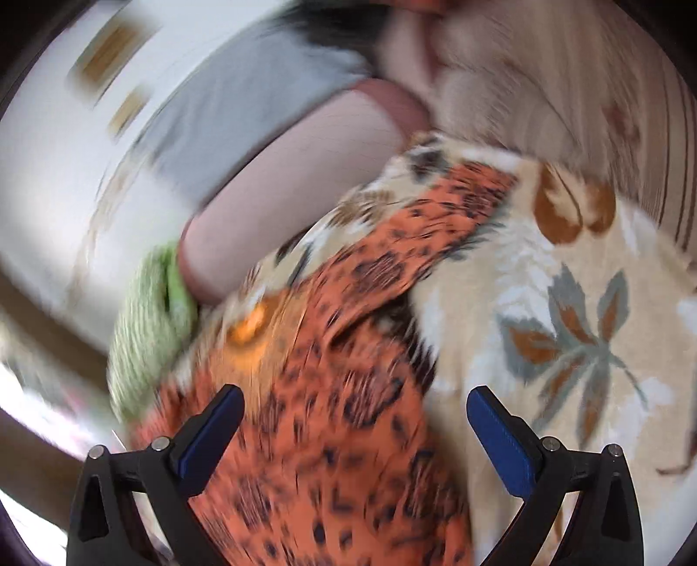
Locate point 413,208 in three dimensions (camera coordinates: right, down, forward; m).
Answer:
(0.089, -0.146, 0.374)

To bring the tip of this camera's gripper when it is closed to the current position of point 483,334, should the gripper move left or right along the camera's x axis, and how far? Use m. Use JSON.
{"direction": "right", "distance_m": 0.103}

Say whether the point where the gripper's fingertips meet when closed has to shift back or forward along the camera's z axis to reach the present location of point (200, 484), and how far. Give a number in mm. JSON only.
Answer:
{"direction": "back", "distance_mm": 66}

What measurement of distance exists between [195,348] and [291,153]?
1.796 feet

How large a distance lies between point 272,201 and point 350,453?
558mm

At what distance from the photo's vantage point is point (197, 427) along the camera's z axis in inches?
2.98

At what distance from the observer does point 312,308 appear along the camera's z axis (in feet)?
1.30

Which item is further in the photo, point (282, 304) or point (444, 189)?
point (282, 304)

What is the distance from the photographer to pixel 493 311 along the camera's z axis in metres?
0.20

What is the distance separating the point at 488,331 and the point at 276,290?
40.5 centimetres

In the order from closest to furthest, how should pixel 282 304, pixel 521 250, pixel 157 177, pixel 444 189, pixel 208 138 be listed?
1. pixel 521 250
2. pixel 444 189
3. pixel 282 304
4. pixel 208 138
5. pixel 157 177

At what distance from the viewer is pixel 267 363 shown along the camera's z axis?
393mm

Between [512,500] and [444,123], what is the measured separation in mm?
655

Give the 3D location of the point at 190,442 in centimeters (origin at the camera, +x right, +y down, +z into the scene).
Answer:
(-5.3, 4.4, 6.7)

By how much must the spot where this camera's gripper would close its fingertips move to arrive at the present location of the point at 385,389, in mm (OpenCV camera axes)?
(30, 42, 117)

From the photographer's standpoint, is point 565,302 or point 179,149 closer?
point 565,302

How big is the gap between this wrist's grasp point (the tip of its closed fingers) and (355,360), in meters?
0.15

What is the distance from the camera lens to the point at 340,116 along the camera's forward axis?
0.52m

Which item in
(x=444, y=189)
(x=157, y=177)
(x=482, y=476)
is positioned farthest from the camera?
(x=157, y=177)

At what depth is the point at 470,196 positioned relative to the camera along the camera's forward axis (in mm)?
316

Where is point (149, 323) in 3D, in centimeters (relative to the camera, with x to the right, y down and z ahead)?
(-54.3, 4.6, 56.2)

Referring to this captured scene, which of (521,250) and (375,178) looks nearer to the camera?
(521,250)

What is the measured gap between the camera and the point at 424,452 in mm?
188

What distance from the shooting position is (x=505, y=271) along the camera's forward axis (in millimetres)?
229

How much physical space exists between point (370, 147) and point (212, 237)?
455 millimetres

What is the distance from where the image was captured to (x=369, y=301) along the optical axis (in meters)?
0.28

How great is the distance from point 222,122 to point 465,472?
84.5 centimetres
